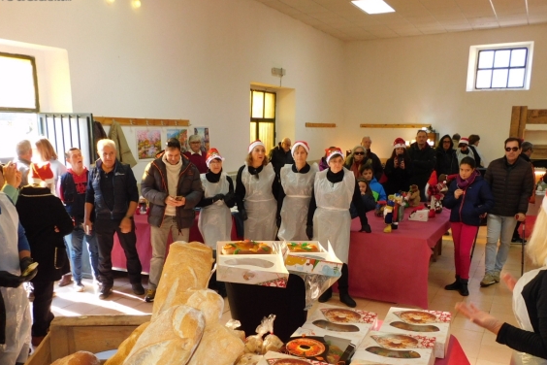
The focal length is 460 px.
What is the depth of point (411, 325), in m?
1.864
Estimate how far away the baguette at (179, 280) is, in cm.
123.4
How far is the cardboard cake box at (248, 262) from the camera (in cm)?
214.6
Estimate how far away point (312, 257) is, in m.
2.199
